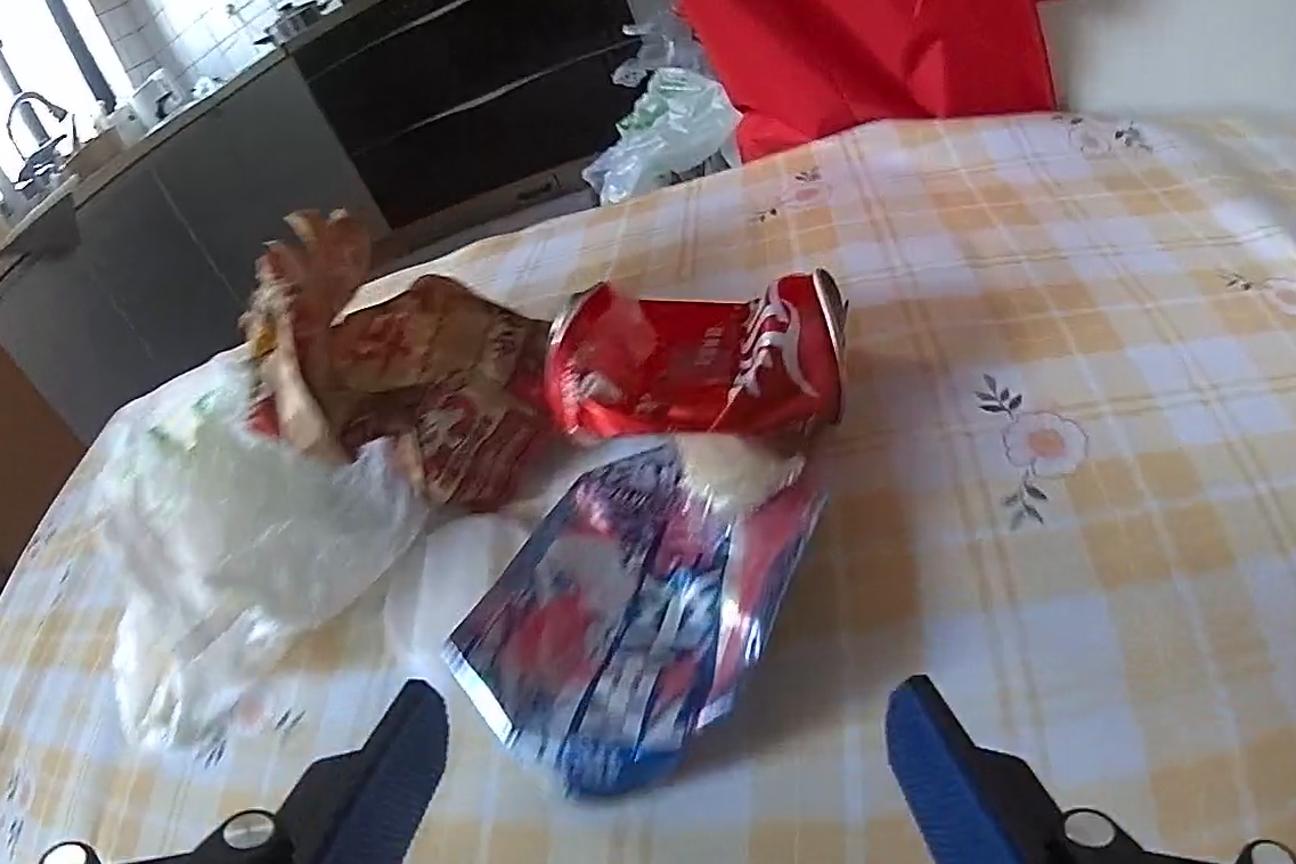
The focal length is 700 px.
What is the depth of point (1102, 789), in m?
0.141
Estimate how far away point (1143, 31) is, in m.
0.301
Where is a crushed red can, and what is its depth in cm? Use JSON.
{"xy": [703, 367], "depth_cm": 22.7}
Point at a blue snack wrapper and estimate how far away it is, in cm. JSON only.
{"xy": [641, 618], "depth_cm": 19.3}
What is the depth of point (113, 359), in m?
1.196
